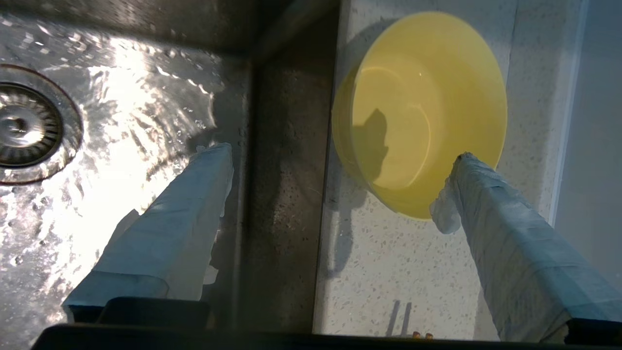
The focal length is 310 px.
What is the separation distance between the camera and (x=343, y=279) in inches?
9.48

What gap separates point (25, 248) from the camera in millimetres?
340

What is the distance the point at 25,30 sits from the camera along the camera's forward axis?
1.064 feet

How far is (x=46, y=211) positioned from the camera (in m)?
0.345

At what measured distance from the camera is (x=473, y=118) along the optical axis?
0.234 metres

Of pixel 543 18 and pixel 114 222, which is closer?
pixel 543 18

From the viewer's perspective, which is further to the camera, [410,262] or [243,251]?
[243,251]

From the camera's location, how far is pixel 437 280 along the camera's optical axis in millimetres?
272

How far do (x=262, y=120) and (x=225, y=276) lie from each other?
21.3 cm

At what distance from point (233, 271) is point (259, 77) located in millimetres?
258

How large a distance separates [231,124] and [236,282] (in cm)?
21.1

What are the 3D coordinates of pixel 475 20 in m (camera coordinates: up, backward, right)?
(0.129, -0.258, 0.135)

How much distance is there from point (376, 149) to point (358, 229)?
6.3 cm

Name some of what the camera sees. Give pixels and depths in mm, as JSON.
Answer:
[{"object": "table", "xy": [378, 263], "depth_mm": 252}, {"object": "yellow bowl", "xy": [423, 107], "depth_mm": 247}]

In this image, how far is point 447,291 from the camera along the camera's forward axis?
0.909ft

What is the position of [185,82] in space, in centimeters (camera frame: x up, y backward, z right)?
(11.5, -38.5, -15.7)

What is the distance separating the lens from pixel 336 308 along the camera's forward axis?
24.0cm
